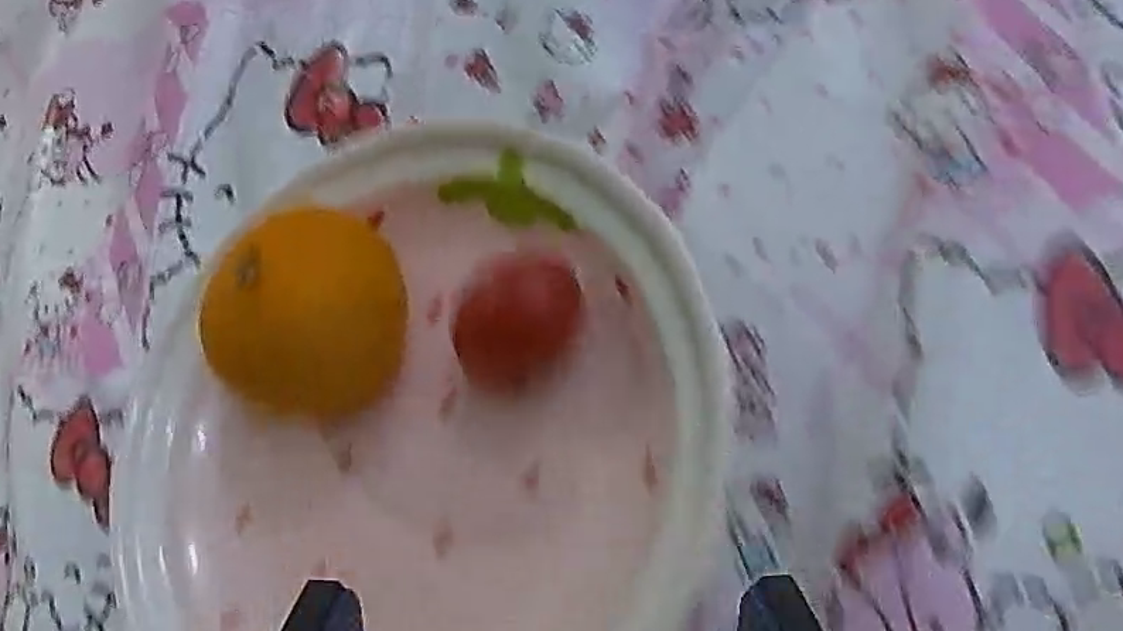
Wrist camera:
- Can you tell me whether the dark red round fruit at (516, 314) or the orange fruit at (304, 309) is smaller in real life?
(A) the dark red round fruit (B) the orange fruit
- A
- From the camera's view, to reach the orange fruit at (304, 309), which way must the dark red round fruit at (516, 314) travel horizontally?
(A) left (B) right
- A
